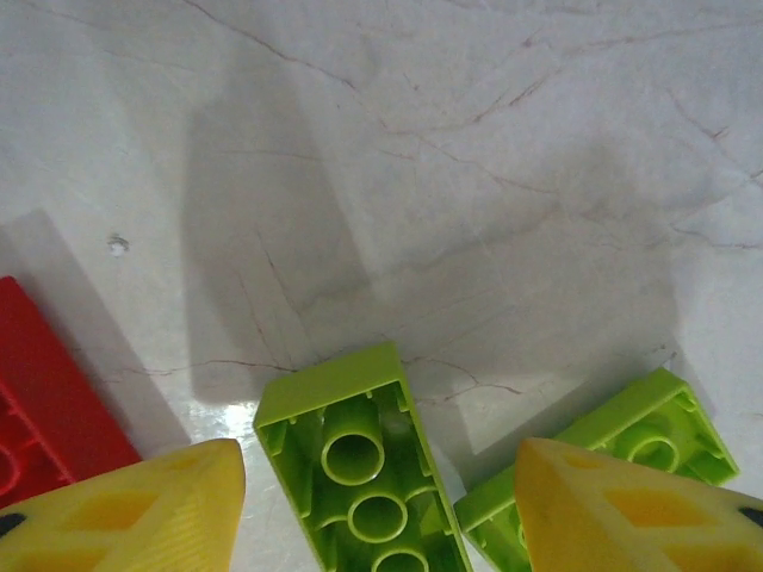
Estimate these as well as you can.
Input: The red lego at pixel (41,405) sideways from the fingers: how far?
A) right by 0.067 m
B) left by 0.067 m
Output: B) left by 0.067 m
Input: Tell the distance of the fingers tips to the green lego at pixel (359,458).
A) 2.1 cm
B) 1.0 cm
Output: B) 1.0 cm
